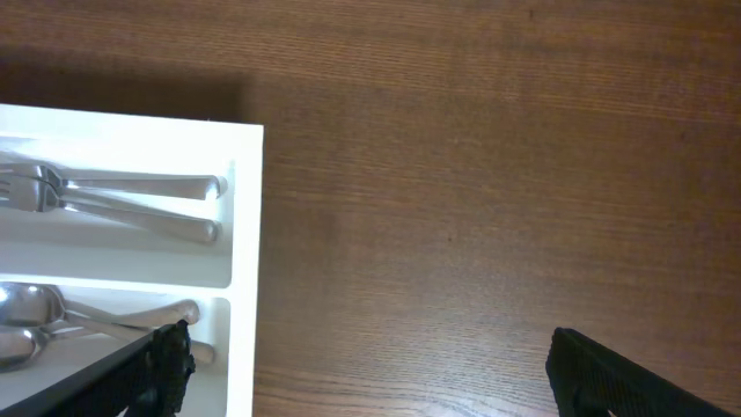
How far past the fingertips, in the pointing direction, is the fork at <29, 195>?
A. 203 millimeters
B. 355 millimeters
A

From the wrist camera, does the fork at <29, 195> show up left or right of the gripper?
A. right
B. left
B

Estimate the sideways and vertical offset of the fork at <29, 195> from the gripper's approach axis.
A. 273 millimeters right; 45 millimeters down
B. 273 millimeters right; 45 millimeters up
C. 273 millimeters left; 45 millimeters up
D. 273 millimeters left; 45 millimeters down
D

